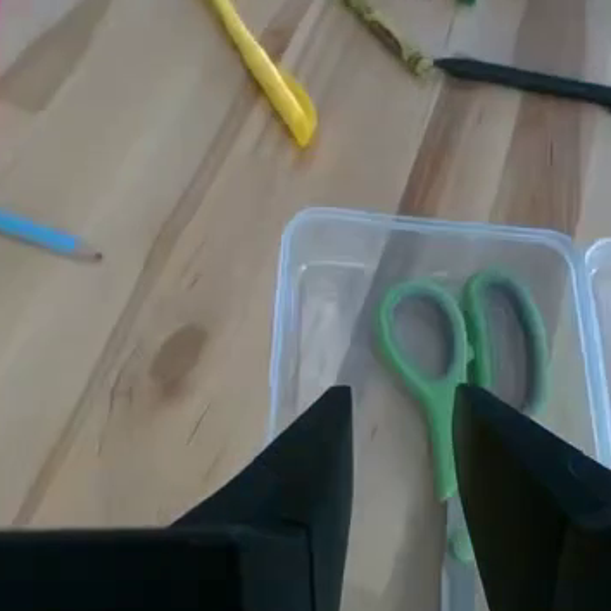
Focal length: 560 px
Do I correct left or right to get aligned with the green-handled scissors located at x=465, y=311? Right.
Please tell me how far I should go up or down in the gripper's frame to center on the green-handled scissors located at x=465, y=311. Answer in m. Down by 0.031 metres.
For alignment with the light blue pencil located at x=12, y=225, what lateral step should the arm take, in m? Left by 0.160 metres.
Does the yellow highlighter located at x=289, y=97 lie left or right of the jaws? Left.
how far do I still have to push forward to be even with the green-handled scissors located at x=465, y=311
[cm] 14.2 centimetres.
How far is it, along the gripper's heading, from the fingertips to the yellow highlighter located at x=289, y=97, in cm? 20.9 centimetres.
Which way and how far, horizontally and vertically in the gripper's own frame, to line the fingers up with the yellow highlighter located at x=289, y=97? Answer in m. Left by 0.040 metres / up by 0.060 metres.
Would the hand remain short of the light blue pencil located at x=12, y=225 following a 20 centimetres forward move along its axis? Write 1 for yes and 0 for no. 0
